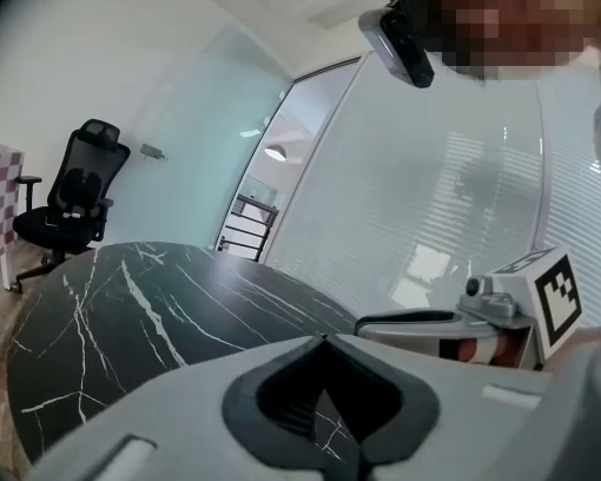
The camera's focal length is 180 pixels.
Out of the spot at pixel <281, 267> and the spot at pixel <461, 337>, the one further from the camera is the spot at pixel <281, 267>.
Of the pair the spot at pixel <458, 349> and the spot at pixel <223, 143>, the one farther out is the spot at pixel <223, 143>.
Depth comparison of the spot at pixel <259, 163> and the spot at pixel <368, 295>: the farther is the spot at pixel <259, 163>.
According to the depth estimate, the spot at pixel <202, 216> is 165.9 centimetres from the camera.
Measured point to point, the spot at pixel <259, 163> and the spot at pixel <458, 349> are 335.9 centimetres apart.
